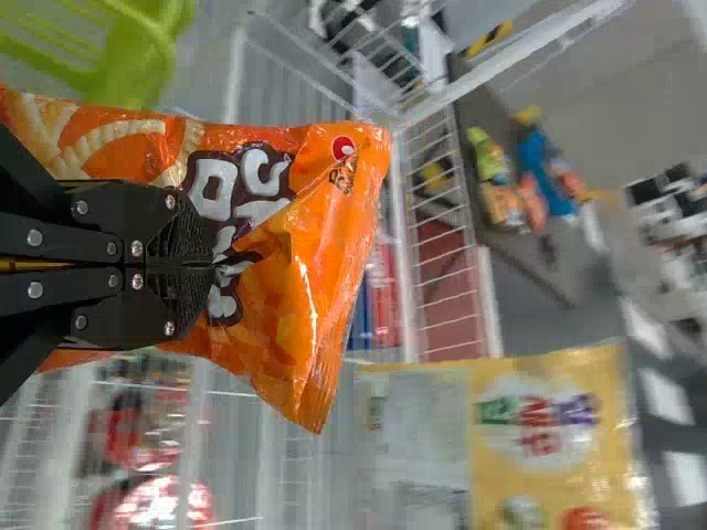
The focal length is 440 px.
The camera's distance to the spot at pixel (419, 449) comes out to 36.7 centimeters.
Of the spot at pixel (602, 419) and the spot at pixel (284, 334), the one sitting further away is the spot at pixel (602, 419).
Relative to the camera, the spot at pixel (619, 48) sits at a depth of 168.1 centimeters.
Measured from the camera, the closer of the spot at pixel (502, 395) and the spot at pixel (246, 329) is the spot at pixel (246, 329).
